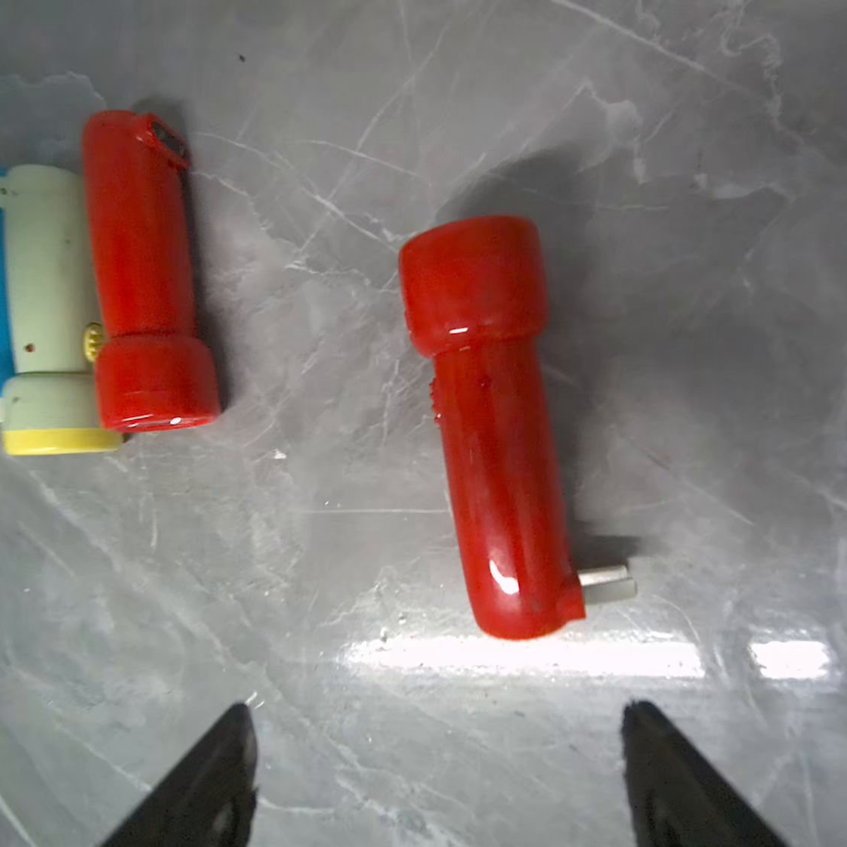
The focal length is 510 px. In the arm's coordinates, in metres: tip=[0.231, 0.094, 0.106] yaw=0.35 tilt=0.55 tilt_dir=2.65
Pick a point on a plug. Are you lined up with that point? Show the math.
Plug: at (608, 585)
Spot straight below the gripper: (511, 606)
Error right in the picture ≈ 0.027 m
Error up in the picture ≈ 0.000 m
Picture right, in the arm's axes = (cos(yaw), sin(yaw)) = (cos(0.35), sin(0.35)) = (0.939, 0.343)
Picture up, in the arm's axes = (-sin(yaw), cos(yaw)) = (-0.343, 0.939)
Move = error right * picture right + error up * picture up = 0.027 * (0.939, 0.343) + 0.000 * (-0.343, 0.939) = (0.025, 0.009) m
New position = tip + move = (0.231, 0.094) + (0.025, 0.009) = (0.256, 0.103) m
Distance to move = sqrt(0.025^2 + 0.009^2) = 0.027 m
Lined up (within 0.02 m)? 0.027 >= 0.02, so no
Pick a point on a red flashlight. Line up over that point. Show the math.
Red flashlight: at (493, 440)
Spot straight below the gripper: (511, 606)
Error right in the picture ≈ -0.006 m
Error up in the picture ≈ 0.048 m
Picture right, in the arm's axes = (cos(yaw), sin(yaw)) = (cos(0.35), sin(0.35)) = (0.939, 0.343)
Picture up, in the arm's axes = (-sin(yaw), cos(yaw)) = (-0.343, 0.939)
Move = error right * picture right + error up * picture up = -0.006 * (0.939, 0.343) + 0.048 * (-0.343, 0.939) = (-0.022, 0.043) m
New position = tip + move = (0.231, 0.094) + (-0.022, 0.043) = (0.209, 0.137) m
Distance to move = sqrt((-0.022)^2 + 0.043^2) = 0.048 m
Lined up to begin with (within 0.02 m)? 0.048 >= 0.02, so no
